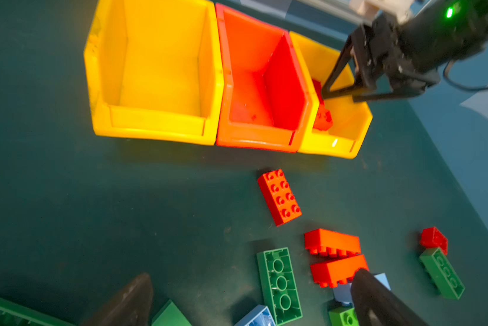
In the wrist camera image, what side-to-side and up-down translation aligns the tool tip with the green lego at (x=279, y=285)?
0.035 m to the right / 0.113 m down
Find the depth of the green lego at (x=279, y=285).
0.212 m
